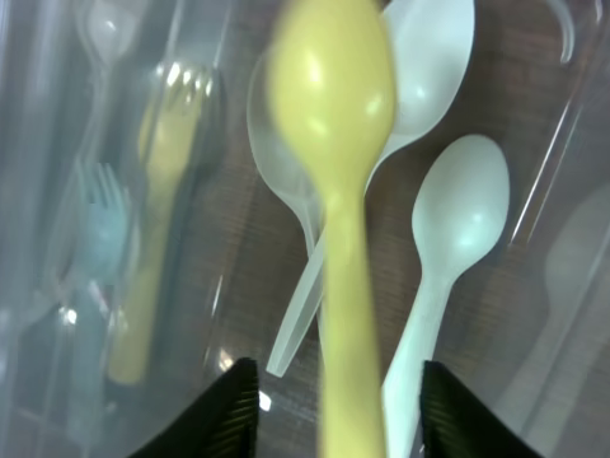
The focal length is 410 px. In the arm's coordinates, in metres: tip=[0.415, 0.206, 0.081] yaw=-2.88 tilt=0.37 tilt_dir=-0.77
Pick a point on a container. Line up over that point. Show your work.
Container: pixel (604, 93)
Where the gripper would land: (379, 287)
Error right in the image ≈ 0.082 m
Error up in the image ≈ 0.078 m
Image right, in the arm's axes = (cos(yaw), sin(yaw)) = (cos(-2.88), sin(-2.88)) = (-0.966, -0.259)
Image up, in the arm's axes = (-sin(yaw), cos(yaw)) = (0.259, -0.966)
Move = error right × image right + error up × image up = 0.082 × (-0.966, -0.259) + 0.078 × (0.259, -0.966) = (-0.059, -0.097) m
Goal = tip + move = (0.415, 0.206) + (-0.059, -0.097) = (0.356, 0.109) m
Length of the move = √((-0.059)² + (-0.097)²) = 0.114 m
Lined up already (within 0.02 m)? 0.114 ≥ 0.02, so no
